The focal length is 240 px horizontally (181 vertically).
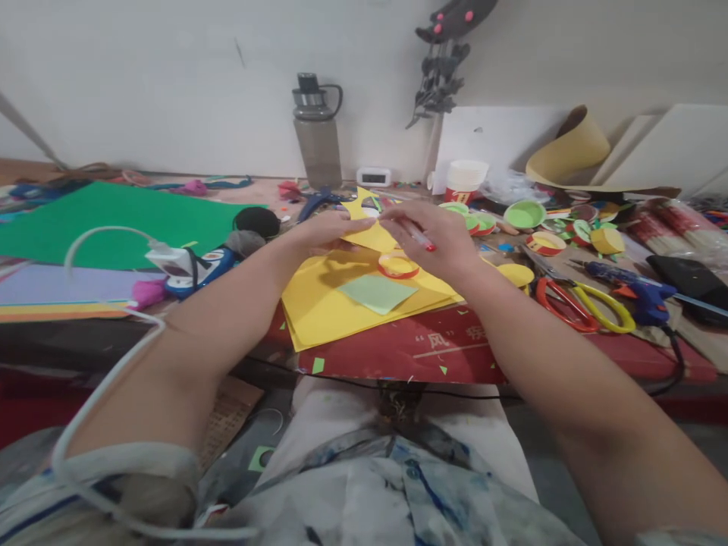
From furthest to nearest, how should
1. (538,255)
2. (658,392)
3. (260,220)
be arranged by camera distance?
(260,220), (538,255), (658,392)

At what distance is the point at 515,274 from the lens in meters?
0.335

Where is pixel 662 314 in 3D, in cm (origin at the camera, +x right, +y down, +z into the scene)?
(35.6, 6.6, 26.5)

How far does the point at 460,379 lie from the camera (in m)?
0.248

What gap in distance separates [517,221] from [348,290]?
364 mm

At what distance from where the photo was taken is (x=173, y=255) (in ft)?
0.948

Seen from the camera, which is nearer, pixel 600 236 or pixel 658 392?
pixel 658 392

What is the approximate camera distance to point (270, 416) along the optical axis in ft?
2.887

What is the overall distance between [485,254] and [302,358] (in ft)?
1.132

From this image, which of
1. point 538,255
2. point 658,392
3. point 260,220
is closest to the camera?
point 658,392

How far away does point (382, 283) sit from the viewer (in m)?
0.335

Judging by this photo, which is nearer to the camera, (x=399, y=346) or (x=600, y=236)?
(x=399, y=346)

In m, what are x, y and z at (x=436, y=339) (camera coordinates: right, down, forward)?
(0.083, 0.100, 0.267)

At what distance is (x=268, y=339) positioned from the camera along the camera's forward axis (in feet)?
1.178

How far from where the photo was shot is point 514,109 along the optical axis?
0.456 m

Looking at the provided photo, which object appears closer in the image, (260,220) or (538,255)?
(538,255)

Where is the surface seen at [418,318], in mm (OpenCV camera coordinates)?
(68, 74, 291)

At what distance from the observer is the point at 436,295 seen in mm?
315

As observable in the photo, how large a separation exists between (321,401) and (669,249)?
71.1 cm

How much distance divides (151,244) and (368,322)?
26.7cm

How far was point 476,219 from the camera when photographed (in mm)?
426

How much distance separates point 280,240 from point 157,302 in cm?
21.1

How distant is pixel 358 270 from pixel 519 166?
0.458m
